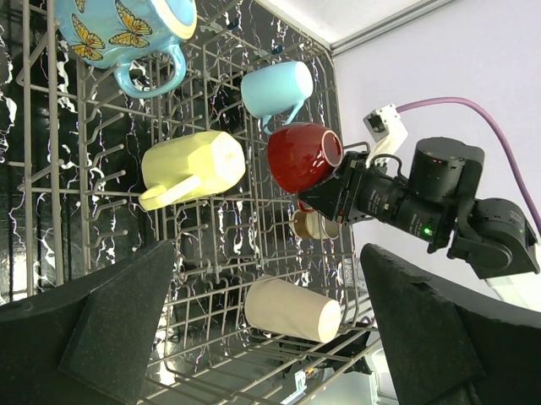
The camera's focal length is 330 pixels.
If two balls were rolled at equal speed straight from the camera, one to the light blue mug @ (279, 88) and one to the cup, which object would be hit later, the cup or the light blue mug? the light blue mug
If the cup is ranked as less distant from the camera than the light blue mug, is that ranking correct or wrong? correct
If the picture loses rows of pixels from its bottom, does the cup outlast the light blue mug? no
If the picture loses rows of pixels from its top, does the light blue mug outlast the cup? no
